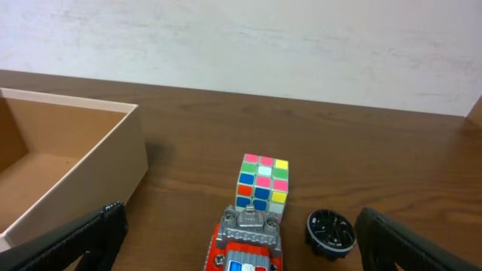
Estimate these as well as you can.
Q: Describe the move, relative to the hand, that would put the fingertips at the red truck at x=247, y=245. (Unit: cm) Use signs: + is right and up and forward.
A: (0.6, -8.8, 6.7)
